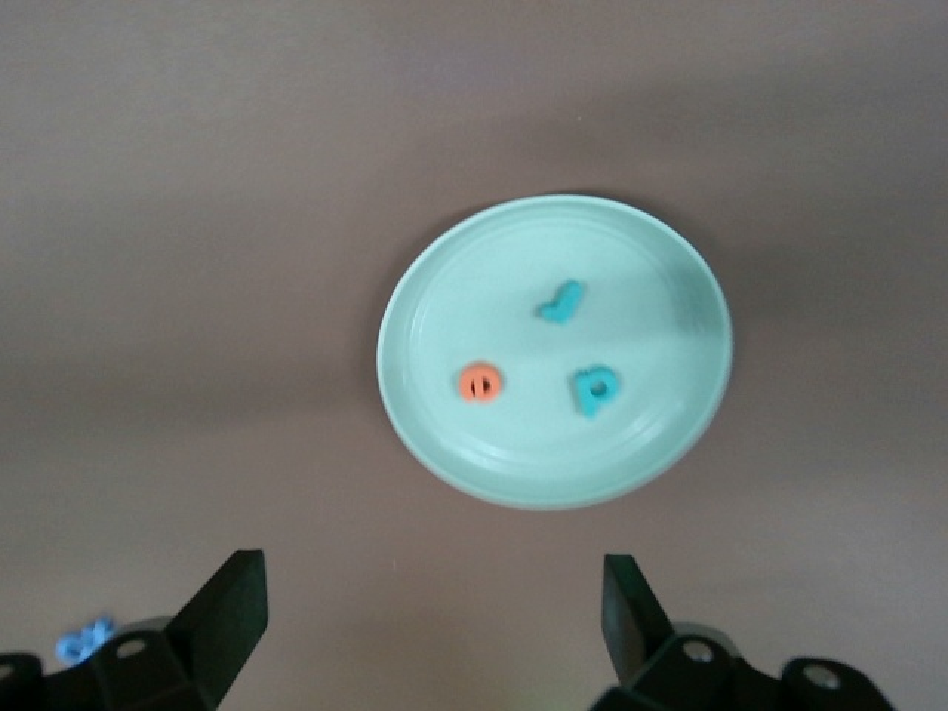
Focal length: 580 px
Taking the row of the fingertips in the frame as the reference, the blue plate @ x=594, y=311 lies above it.
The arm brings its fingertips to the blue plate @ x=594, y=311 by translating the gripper 8.0 centimetres right, 6.6 centimetres up and 17.4 centimetres forward.
